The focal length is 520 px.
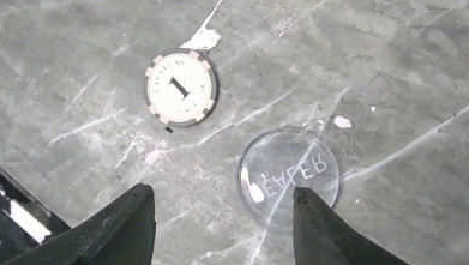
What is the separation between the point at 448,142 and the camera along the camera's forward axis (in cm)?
23.4

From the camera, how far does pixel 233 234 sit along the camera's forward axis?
26.4 cm

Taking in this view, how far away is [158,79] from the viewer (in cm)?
26.8

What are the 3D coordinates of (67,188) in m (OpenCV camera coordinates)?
(-0.092, 0.031, 0.290)

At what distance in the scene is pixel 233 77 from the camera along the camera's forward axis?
0.261 meters

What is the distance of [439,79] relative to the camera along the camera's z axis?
23.4 centimetres

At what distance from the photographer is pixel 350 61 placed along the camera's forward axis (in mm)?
245

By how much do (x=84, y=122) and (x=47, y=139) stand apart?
0.026m

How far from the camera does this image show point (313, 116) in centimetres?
25.1

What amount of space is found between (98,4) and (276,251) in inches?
6.29

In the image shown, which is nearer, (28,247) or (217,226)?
(217,226)

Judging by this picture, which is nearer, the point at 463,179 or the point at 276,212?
the point at 463,179

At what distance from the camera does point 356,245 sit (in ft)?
0.319

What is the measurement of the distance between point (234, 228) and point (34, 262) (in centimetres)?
18.0

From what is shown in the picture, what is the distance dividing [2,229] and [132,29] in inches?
5.47

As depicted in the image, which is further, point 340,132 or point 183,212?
point 183,212

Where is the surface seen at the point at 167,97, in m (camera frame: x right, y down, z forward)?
(-0.034, -0.018, 0.268)

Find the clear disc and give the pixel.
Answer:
(288, 180)
